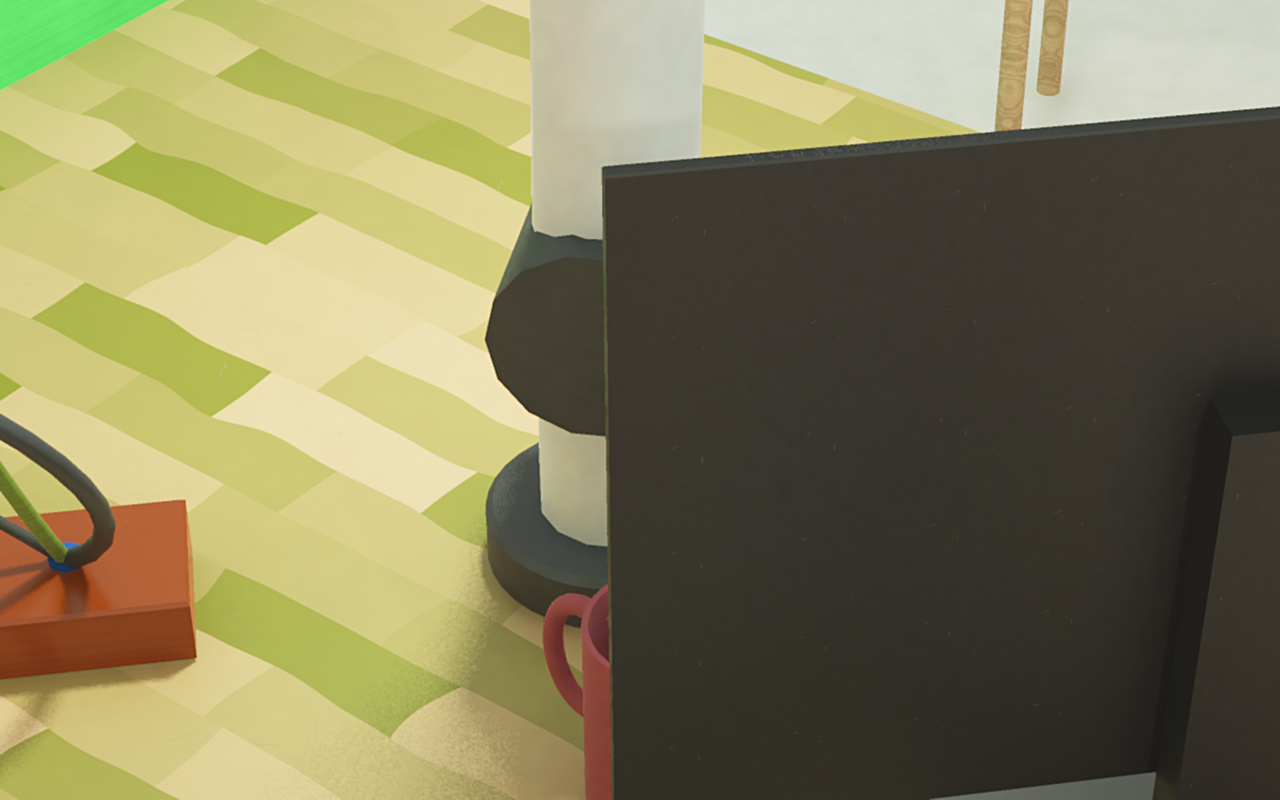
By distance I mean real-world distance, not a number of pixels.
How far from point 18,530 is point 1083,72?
7.032 feet

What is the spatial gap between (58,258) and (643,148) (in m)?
0.55

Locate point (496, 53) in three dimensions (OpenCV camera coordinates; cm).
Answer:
(-9.8, -23.7, 186.6)

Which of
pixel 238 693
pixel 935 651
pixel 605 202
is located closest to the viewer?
pixel 605 202

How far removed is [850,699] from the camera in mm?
1132

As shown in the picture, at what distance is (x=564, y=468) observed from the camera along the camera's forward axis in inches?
53.74

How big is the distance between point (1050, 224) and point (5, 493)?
1.807ft

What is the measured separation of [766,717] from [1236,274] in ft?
0.88

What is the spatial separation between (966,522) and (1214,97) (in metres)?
2.24

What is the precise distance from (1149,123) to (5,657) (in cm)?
65.2

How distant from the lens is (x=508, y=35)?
188.6cm

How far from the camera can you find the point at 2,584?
4.452ft

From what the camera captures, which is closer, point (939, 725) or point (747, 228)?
point (747, 228)

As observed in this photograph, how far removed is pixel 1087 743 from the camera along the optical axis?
3.839ft

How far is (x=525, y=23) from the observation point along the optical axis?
74.81 inches

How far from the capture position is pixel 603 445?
1.34m

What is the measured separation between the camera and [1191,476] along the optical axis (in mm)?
1090

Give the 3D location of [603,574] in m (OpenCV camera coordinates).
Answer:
(-0.018, 0.087, 1.365)

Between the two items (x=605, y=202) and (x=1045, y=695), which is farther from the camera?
(x=1045, y=695)

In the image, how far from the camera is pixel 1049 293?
102.5 centimetres

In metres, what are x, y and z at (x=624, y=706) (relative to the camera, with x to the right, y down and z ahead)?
(-0.006, 0.125, 1.114)

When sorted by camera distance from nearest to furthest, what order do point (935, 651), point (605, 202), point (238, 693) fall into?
point (605, 202)
point (935, 651)
point (238, 693)
